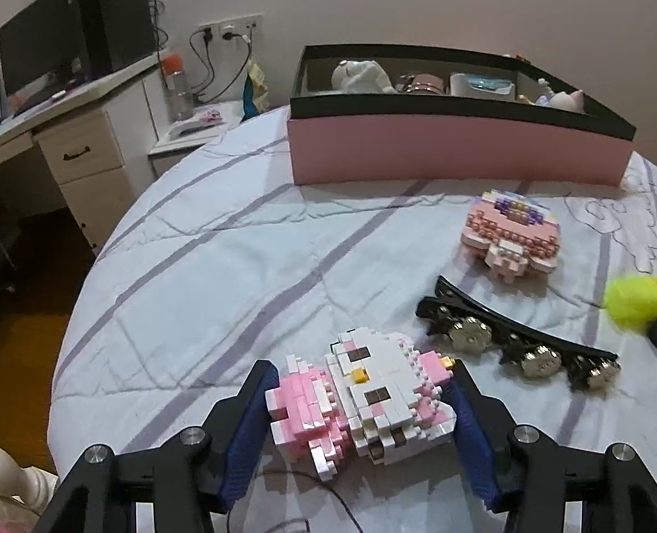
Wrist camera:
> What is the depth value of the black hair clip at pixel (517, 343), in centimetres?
11.7 cm
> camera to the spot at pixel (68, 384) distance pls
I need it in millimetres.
123 mm
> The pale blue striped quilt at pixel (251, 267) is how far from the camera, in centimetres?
16.9 cm
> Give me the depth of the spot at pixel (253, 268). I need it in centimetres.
16.8 cm
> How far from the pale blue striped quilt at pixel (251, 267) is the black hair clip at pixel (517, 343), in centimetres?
12.5 cm
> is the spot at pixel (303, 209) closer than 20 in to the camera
yes
